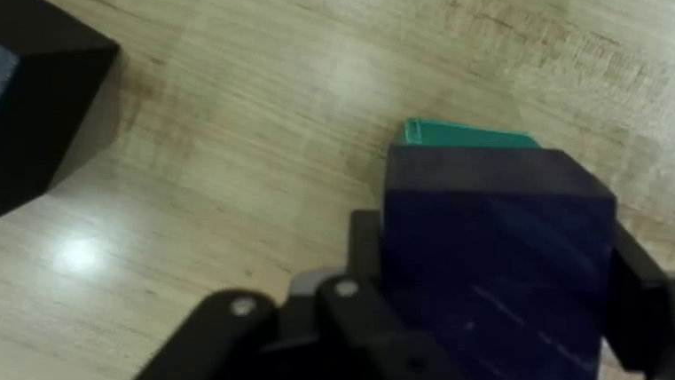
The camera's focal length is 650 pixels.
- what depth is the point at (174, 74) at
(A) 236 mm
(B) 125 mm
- A
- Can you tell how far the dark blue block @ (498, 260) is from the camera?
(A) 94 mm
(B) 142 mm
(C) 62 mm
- B
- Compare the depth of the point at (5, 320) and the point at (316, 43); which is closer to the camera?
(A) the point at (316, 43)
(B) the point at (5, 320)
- A
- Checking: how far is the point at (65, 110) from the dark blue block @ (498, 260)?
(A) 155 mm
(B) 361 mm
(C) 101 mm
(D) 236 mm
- A
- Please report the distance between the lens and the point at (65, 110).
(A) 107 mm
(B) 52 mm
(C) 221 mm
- C
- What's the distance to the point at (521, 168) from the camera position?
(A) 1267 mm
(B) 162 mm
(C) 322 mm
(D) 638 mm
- B
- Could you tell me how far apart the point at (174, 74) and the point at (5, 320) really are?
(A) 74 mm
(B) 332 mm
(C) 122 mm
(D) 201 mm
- C
